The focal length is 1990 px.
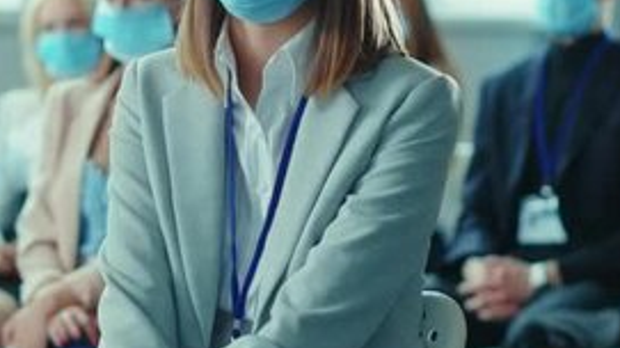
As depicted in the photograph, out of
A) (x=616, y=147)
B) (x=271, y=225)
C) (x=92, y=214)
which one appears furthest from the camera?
(x=616, y=147)

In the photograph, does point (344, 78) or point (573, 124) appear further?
point (573, 124)

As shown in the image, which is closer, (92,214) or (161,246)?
(161,246)

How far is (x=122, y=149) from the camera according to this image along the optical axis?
2.40m

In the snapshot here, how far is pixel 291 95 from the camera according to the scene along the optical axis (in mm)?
2335

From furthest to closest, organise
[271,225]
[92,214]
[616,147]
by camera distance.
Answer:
[616,147]
[92,214]
[271,225]

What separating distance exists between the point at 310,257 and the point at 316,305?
73mm

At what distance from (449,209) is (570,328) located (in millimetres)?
2305

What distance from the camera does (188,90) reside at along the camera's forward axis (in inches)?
93.1

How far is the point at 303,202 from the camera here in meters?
2.28

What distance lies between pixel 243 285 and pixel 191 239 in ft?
0.28

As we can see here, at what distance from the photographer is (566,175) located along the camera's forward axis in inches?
171

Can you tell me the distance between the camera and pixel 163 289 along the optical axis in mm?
2311

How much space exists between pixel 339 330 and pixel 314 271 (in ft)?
0.24

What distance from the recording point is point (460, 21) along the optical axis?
21.7 feet

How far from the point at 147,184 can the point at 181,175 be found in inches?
2.4

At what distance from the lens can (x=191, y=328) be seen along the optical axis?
231 cm

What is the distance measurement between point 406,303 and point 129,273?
0.32 meters

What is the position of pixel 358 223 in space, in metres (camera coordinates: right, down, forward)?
(0.05, 0.06, 2.25)

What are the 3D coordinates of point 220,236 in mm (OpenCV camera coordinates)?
(-103, 73, 2291)

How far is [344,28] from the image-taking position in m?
2.36

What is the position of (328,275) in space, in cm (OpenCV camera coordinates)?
(2, 11, 221)

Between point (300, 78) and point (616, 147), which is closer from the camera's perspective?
point (300, 78)
